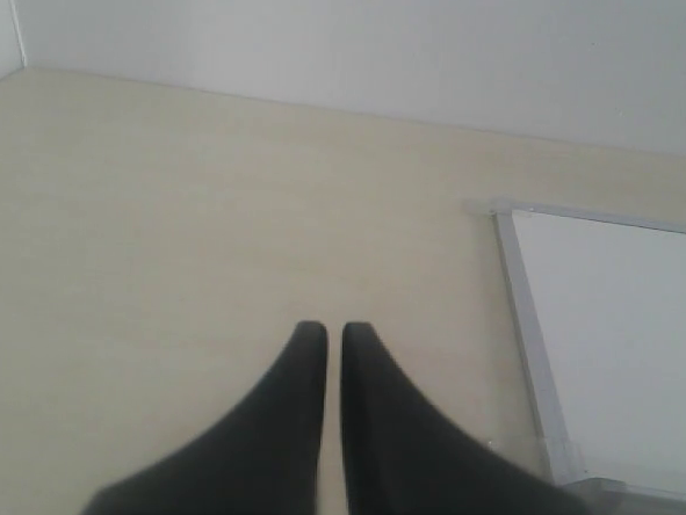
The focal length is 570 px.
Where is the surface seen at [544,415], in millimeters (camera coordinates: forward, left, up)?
(332, -115, -90)

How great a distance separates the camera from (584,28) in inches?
22.70

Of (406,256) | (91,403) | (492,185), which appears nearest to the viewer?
(91,403)

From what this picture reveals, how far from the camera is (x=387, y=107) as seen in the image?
0.66 meters

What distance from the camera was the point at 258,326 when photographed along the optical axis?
371 mm

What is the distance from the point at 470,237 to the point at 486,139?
0.689 feet

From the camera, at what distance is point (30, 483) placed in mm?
274

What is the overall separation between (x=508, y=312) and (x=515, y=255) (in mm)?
71

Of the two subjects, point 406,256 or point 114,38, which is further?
point 114,38

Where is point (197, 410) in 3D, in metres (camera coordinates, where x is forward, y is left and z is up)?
(0.315, 0.078, -0.082)

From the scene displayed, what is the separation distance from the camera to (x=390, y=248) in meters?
0.46

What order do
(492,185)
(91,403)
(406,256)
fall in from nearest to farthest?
(91,403)
(406,256)
(492,185)

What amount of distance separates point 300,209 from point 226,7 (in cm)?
27.1

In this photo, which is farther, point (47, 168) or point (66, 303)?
point (47, 168)

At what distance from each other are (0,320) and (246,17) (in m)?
0.41

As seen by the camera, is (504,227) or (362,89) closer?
(504,227)

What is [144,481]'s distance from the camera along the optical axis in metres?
0.06

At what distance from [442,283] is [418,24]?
315 millimetres

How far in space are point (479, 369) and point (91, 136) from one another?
1.418 feet

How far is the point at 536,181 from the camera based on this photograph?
22.52 inches

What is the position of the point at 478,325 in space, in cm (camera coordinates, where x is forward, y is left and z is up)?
(39.1, -9.2, -4.6)

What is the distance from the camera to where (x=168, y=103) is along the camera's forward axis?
639 mm

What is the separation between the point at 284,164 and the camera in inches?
21.70
